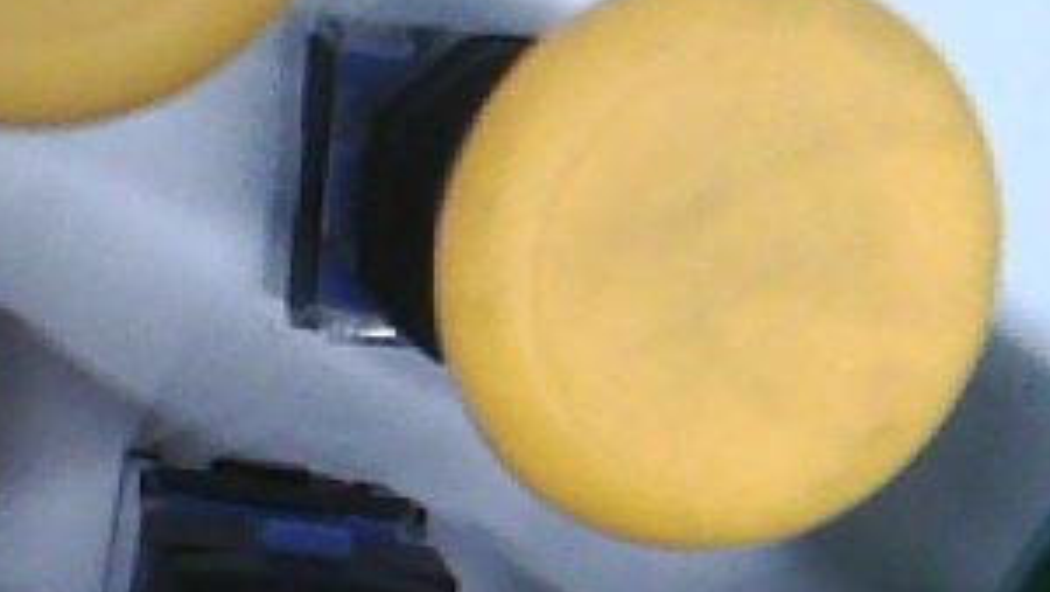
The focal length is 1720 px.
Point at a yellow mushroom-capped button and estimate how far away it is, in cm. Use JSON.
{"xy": [719, 236], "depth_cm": 11.0}
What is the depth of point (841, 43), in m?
0.109
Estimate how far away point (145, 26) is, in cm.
10.1
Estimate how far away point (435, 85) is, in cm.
14.3
